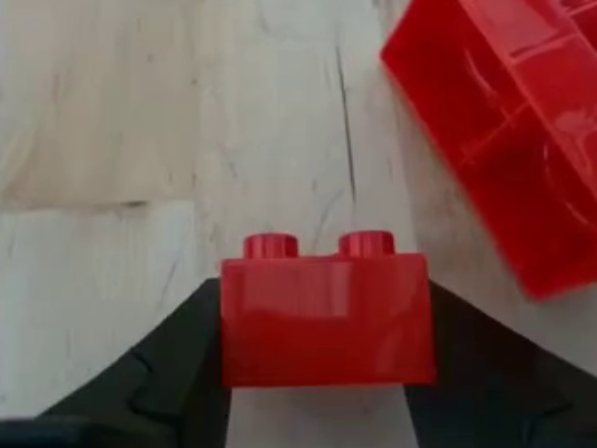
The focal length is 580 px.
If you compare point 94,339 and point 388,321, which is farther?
point 94,339

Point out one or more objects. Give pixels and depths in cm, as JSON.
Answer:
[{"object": "larger red brick", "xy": [541, 124], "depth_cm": 9.8}, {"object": "small red brick", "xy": [326, 317], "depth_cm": 8.6}]

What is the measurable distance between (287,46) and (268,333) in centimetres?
7.4

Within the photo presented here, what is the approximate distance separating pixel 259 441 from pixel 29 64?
0.097 metres

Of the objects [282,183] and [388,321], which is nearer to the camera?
[388,321]

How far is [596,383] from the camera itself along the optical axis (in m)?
0.069

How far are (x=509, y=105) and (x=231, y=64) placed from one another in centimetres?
6.2

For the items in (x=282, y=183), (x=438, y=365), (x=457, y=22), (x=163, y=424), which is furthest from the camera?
(x=282, y=183)

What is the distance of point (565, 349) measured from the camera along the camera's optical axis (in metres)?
0.120

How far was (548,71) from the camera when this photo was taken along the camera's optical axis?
0.099 m

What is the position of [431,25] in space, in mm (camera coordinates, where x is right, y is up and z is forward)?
(26, 39, 111)

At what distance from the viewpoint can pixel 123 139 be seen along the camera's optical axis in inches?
4.90

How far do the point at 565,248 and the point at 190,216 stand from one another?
0.239 feet

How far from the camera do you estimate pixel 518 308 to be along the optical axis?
4.78 inches

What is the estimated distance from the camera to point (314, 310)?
0.283 feet

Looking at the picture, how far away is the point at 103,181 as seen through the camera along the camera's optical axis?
0.400 feet

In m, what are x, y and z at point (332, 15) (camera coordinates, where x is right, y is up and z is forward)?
(0.008, 0.050, 0.136)

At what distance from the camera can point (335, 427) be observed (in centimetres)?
11.3
